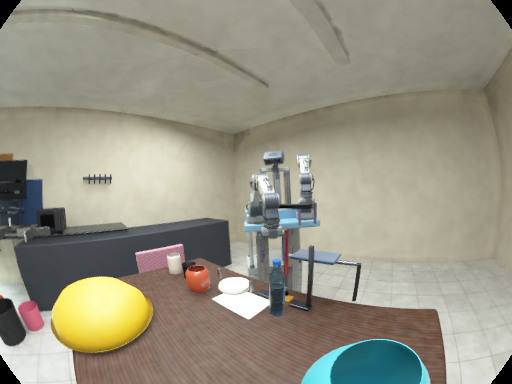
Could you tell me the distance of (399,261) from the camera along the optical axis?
7.506ft

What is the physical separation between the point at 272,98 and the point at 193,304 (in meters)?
3.092

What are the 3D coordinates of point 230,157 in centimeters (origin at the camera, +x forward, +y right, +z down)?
(469.6, -66.8, -90.3)

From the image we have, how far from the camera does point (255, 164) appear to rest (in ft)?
14.156

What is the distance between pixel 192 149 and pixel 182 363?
3937mm

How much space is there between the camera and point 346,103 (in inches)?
112.04

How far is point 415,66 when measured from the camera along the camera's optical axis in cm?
136.5

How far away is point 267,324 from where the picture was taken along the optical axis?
61.5 centimetres

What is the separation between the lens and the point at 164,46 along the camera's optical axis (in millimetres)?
1344

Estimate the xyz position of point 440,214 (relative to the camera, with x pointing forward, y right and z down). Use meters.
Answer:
(1.847, 2.965, 0.362)

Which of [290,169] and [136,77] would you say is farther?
[290,169]

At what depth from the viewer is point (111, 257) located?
162.1 cm

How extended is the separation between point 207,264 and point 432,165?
11.195 ft

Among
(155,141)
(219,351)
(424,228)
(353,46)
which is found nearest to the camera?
(219,351)

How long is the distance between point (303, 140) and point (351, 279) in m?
2.673

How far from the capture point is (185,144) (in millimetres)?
3679

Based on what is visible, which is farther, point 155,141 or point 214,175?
point 214,175

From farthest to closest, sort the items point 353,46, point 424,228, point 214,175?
point 214,175 → point 424,228 → point 353,46

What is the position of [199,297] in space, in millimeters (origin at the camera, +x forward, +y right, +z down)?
(829, -301, 562)

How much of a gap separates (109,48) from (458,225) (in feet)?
17.363

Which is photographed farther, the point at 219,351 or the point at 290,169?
the point at 290,169

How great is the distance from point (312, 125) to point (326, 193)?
1362 millimetres

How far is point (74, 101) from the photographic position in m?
1.636
